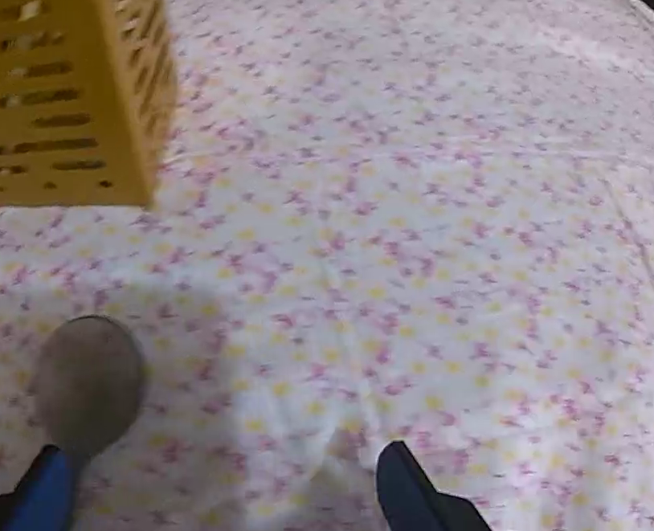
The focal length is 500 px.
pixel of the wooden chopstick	Can't see any wooden chopstick
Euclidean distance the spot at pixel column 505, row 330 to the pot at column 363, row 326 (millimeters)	Not in the image
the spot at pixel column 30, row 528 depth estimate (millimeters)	74
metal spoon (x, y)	column 86, row 390
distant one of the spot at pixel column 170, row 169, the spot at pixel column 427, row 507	spot at pixel column 170, row 169
